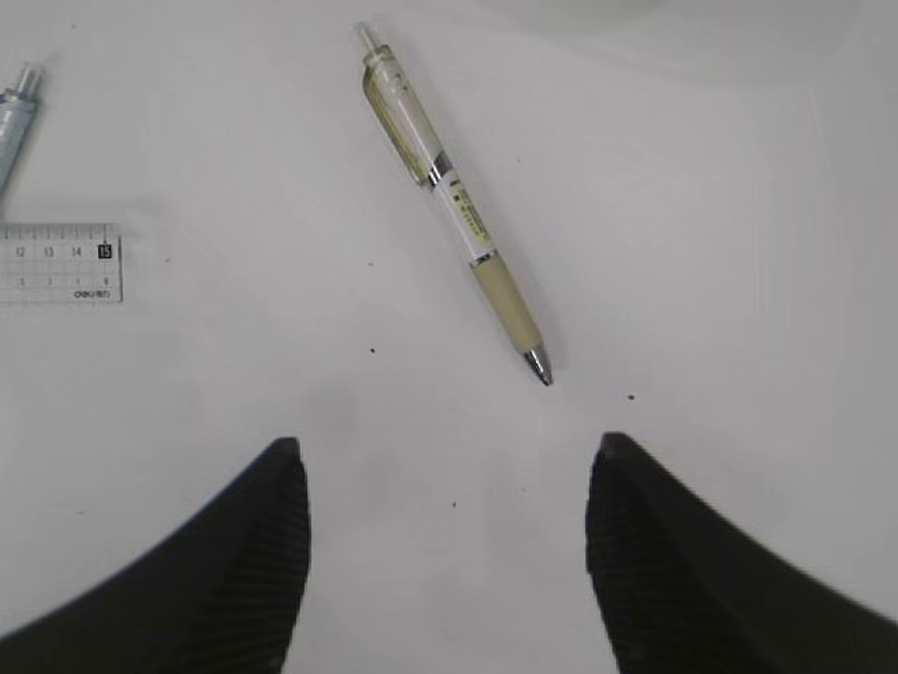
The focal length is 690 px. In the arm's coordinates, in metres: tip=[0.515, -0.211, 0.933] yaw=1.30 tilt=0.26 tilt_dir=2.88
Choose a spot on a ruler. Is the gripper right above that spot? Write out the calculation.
Ruler: pixel (51, 263)
Going straight down, the gripper lands at: (439, 316)
Error right in the image ≈ -0.143 m
Error up in the image ≈ 0.021 m
Image right, in the arm's axes = (cos(yaw), sin(yaw)) = (cos(1.30), sin(1.30)) = (0.267, 0.964)
Image up, in the arm's axes = (-sin(yaw), cos(yaw)) = (-0.964, 0.267)
Move = error right × image right + error up × image up = -0.143 × (0.267, 0.964) + 0.021 × (-0.964, 0.267) = (-0.058, -0.132) m
Goal = tip + move = (0.515, -0.211) + (-0.058, -0.132) = (0.457, -0.343) m
Distance to move = √((-0.058)² + (-0.132)²) = 0.144 m
Lined up (within 0.02 m)? 0.144 ≥ 0.02, so no
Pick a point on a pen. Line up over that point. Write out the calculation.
Pen: pixel (390, 97)
Going straight down, the gripper lands at: (439, 316)
Error right in the image ≈ -0.017 m
Error up in the image ≈ 0.080 m
Image right, in the arm's axes = (cos(yaw), sin(yaw)) = (cos(1.30), sin(1.30)) = (0.267, 0.964)
Image up, in the arm's axes = (-sin(yaw), cos(yaw)) = (-0.964, 0.267)
Move = error right × image right + error up × image up = -0.017 × (0.267, 0.964) + 0.080 × (-0.964, 0.267) = (-0.082, 0.005) m
Goal = tip + move = (0.515, -0.211) + (-0.082, 0.005) = (0.433, -0.206) m
Distance to move = √((-0.082)² + 0.005²) = 0.082 m
Lined up to begin with (within 0.02 m)? 0.082 ≥ 0.02, so no
